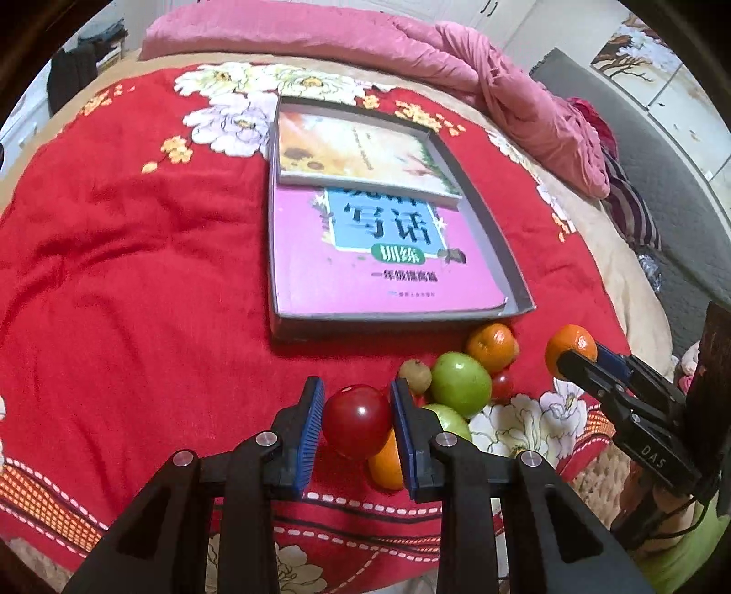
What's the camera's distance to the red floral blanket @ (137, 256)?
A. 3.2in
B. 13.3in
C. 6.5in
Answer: C
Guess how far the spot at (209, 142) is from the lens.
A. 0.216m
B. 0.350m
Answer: A
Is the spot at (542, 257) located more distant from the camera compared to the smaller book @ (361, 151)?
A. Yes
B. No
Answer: A
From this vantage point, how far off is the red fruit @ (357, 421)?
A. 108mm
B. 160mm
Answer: A
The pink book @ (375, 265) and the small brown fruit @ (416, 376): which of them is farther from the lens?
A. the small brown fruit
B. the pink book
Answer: B
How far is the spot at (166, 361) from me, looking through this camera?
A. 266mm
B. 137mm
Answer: B
